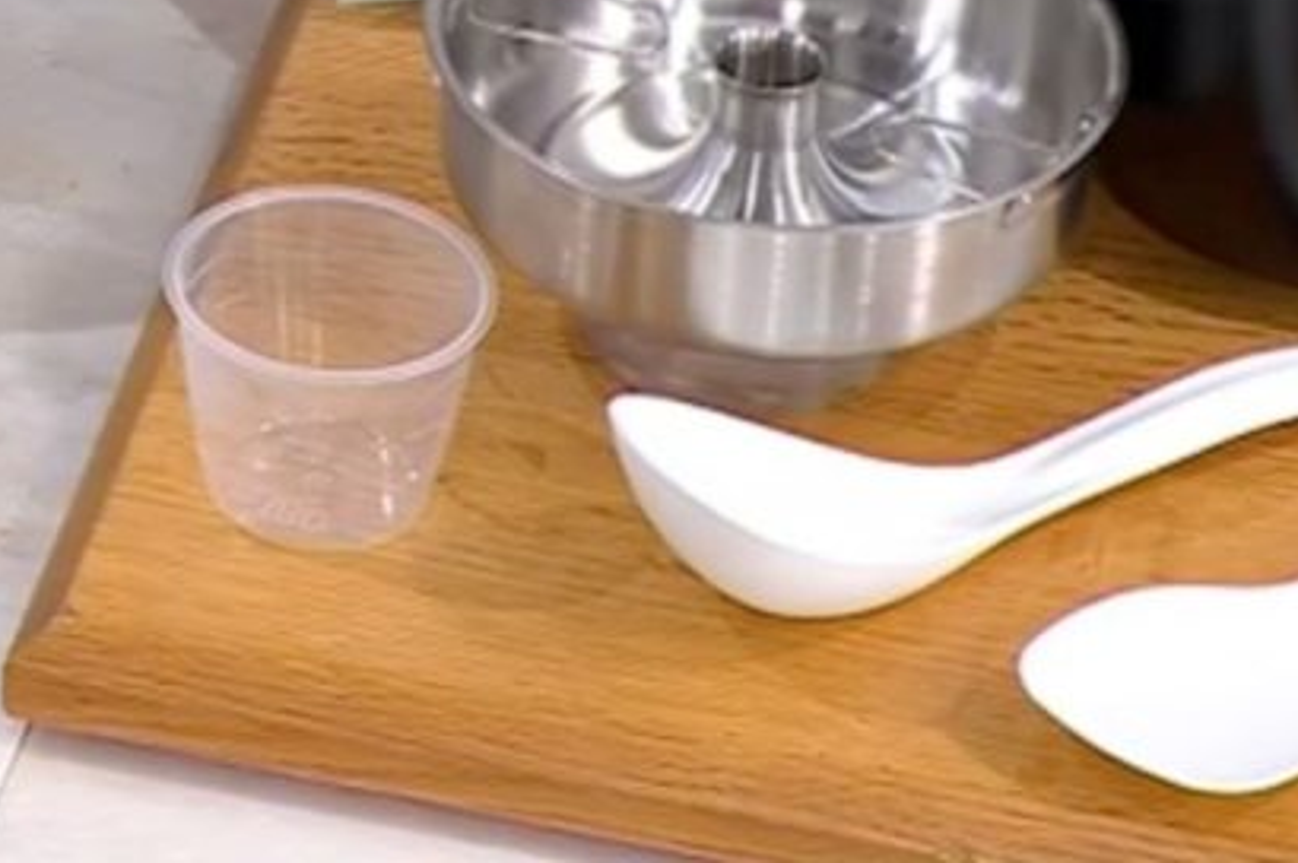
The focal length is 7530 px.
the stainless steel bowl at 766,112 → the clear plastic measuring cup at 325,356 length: 0.14 metres
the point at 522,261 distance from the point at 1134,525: 0.18 metres
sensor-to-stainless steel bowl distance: 2.08 metres
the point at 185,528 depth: 1.97 metres
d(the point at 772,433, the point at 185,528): 0.16 metres
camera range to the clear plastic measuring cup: 2.07 metres
